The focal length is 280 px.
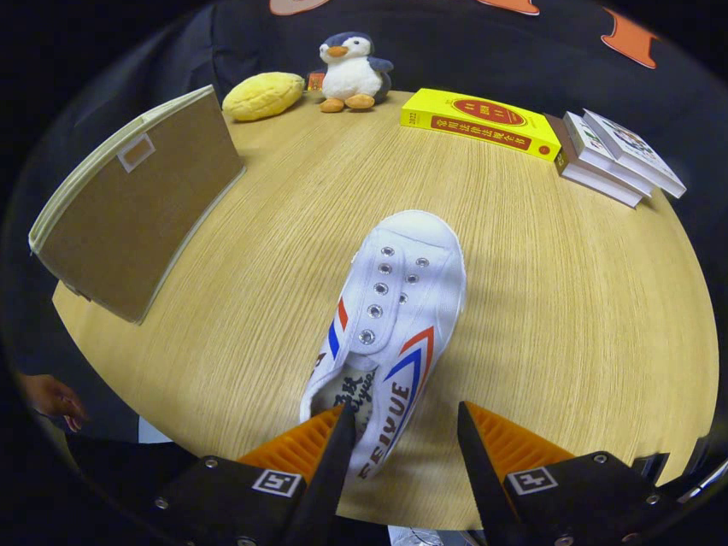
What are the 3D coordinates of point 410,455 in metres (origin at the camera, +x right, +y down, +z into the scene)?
(0.028, 0.148, 0.157)

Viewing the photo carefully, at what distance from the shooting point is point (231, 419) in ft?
0.593

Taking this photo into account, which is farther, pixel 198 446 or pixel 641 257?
pixel 641 257

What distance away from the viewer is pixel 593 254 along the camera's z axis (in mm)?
242

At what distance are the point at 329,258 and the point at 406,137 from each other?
0.263 meters

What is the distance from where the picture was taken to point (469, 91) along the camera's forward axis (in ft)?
1.665

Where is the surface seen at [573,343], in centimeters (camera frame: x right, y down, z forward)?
(18.4, 6.9, 19.0)

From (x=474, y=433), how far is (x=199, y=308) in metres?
0.256

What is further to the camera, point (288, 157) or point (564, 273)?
point (288, 157)

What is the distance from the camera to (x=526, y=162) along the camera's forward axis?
1.097 ft

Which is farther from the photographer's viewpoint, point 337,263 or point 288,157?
point 288,157

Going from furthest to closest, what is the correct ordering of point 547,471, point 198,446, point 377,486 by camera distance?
point 198,446
point 377,486
point 547,471

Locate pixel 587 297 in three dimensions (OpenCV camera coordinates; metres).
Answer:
(0.220, 0.024, 0.214)

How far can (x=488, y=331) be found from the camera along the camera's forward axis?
205mm

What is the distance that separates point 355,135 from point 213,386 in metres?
0.413

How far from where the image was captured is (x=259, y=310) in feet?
0.763

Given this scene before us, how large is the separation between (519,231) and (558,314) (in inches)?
4.35

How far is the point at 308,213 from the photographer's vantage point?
0.293m

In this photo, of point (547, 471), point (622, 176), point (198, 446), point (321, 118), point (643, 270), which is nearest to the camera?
point (547, 471)

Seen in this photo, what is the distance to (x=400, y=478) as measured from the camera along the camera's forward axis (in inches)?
5.81

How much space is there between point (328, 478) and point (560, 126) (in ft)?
2.060

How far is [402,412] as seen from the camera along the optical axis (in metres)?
0.137

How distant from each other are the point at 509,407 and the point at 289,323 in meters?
0.193
